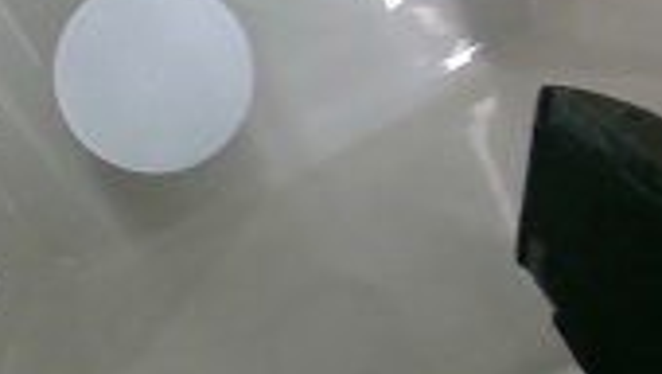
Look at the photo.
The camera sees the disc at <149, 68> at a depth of 16.6 cm.
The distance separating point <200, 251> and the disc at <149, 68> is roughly 6.2 cm.
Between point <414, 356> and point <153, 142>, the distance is 6.7 cm.
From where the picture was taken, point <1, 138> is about 21.6 cm away.
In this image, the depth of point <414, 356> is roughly 13.5 cm.
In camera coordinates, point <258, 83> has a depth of 22.2 cm.
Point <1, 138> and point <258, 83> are 7.0 cm apart.
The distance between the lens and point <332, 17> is 22.1 cm.
